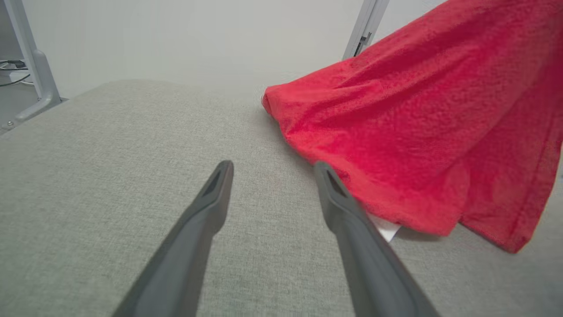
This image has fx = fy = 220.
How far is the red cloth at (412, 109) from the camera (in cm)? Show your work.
Physical size ≈ 20.9 cm
Endpoints: (412, 22), (412, 228)
Size in pixels = 228 - 22 = 206 px
Distance = focal length × physical size / size in pixels = 220 × 20.9 / 206 = 22.3 cm
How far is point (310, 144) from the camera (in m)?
0.26
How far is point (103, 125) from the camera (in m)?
0.26
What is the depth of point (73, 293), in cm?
12.7
